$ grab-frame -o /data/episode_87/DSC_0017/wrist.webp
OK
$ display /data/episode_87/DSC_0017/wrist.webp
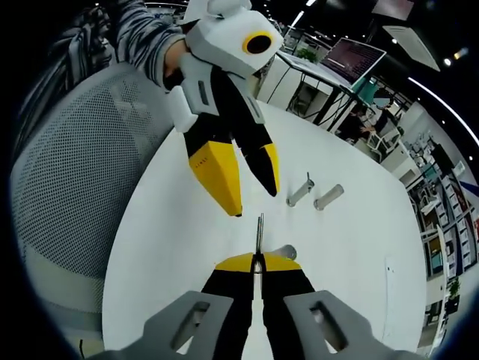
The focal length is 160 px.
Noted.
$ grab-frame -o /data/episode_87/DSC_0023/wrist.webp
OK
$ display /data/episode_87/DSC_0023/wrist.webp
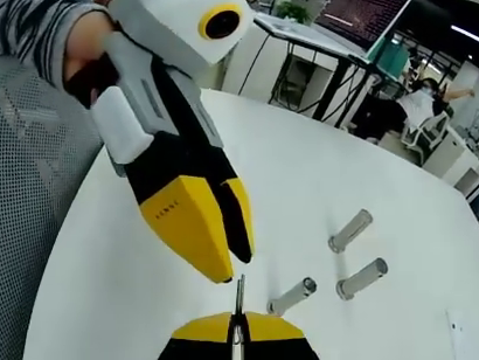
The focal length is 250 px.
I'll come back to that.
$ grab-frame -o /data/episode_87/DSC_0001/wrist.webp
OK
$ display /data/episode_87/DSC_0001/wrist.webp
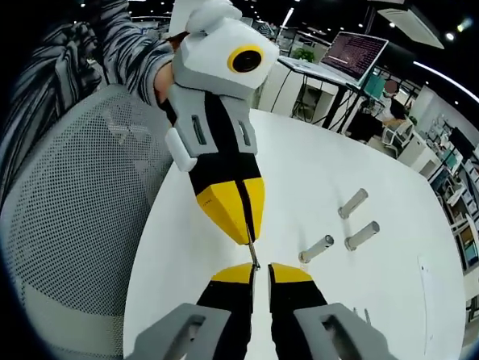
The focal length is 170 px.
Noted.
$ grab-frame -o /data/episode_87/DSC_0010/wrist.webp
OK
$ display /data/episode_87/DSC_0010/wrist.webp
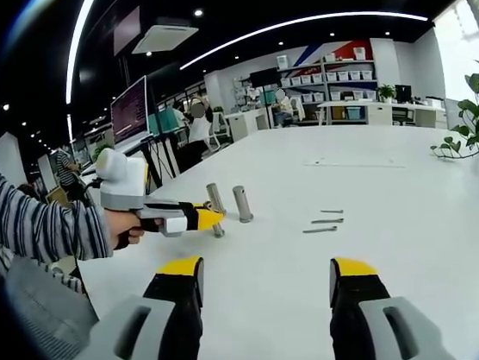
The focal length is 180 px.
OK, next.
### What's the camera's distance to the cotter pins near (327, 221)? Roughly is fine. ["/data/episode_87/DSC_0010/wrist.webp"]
Its depth is about 26cm.

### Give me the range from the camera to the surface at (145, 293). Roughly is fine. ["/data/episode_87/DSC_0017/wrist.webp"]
About 12cm from the camera.

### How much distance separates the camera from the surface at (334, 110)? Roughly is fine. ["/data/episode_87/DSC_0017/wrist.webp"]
Roughly 164cm from the viewpoint.

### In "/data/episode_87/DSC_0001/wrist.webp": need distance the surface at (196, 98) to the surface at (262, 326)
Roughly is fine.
They're about 24cm apart.

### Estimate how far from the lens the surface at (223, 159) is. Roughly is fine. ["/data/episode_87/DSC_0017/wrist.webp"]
10cm from the camera.

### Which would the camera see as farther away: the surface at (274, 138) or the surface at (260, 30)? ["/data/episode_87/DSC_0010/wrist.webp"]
The surface at (260, 30), by depth.

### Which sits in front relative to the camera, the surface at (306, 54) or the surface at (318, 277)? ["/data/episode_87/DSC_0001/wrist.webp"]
The surface at (318, 277) sits closer.

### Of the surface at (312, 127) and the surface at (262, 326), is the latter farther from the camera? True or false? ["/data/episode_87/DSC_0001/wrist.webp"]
false

